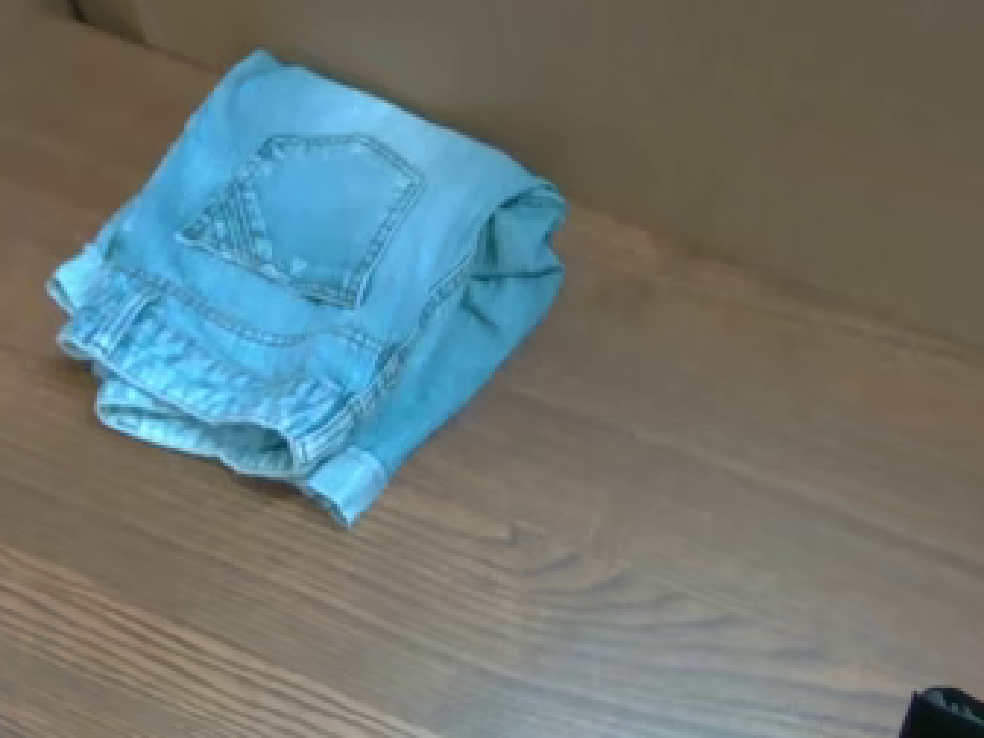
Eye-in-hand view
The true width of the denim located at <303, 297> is 24.1 cm.
